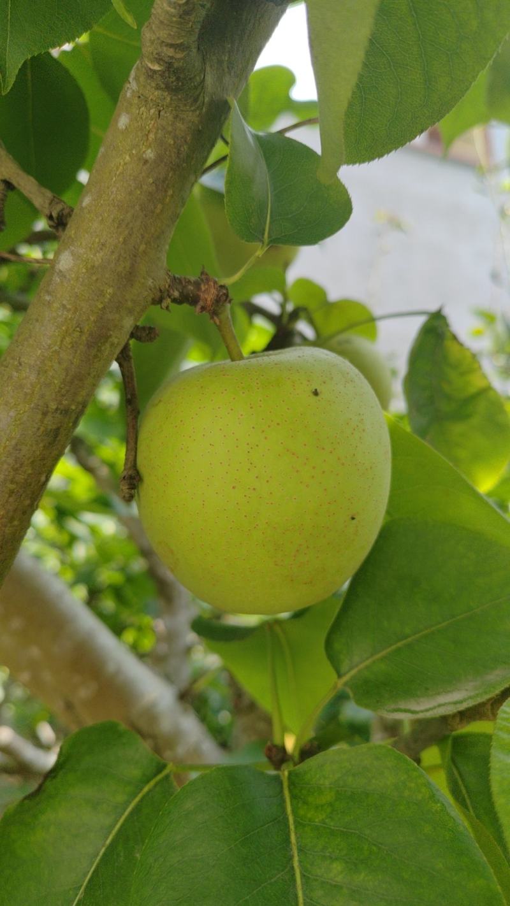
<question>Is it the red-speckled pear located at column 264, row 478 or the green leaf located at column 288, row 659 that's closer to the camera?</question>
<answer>the red-speckled pear</answer>
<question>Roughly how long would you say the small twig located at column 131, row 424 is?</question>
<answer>4.0 centimetres</answer>
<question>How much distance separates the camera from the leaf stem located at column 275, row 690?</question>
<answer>32.2 centimetres</answer>
